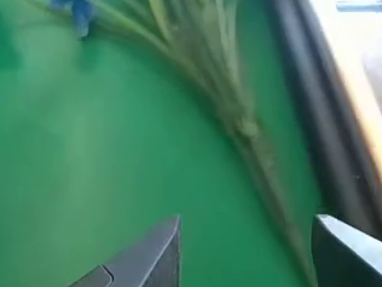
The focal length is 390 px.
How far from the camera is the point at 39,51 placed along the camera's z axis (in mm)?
208

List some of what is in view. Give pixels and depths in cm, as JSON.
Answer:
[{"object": "loose blue spray", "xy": [186, 27], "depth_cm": 20.4}]

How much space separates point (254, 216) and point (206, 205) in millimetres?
21

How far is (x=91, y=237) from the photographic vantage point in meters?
0.16

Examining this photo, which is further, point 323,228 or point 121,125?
point 121,125

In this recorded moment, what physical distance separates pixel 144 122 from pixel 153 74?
30mm

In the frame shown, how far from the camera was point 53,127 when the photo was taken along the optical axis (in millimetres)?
183

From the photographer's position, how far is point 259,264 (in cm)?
15.1

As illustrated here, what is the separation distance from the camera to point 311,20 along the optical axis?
8.04 inches

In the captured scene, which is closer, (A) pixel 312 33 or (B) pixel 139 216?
(B) pixel 139 216

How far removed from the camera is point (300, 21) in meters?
0.21

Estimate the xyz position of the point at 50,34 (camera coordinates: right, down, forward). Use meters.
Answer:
(-0.073, -0.056, 0.214)

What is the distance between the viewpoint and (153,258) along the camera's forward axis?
7.7 cm

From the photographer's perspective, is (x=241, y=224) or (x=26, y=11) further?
(x=26, y=11)

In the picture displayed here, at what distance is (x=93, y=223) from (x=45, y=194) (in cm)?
2.5

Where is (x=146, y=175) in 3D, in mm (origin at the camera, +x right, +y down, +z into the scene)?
(-19, 14, 171)

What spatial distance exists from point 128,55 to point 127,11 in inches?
1.07

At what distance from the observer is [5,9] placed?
0.733 ft
